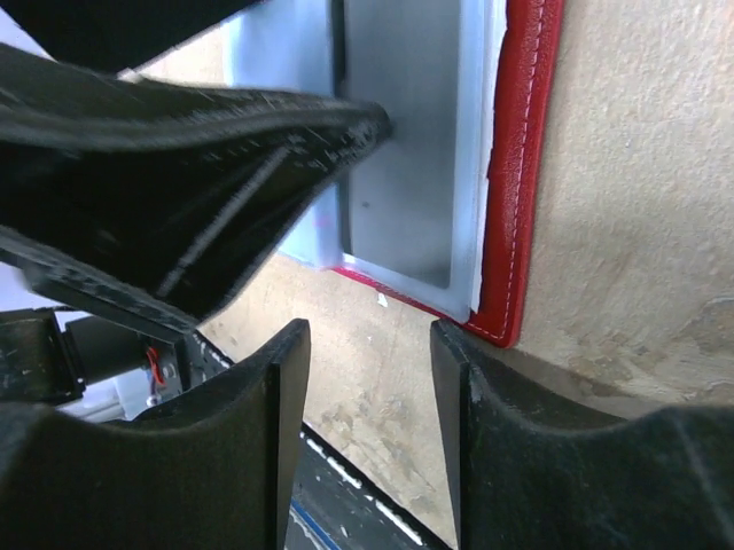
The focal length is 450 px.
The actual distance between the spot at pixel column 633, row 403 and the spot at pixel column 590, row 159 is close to 2.4 inches.
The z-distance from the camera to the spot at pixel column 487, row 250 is 5.0 inches.
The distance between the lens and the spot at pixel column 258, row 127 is 3.9 inches.
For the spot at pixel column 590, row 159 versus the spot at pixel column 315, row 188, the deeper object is the spot at pixel column 315, row 188.
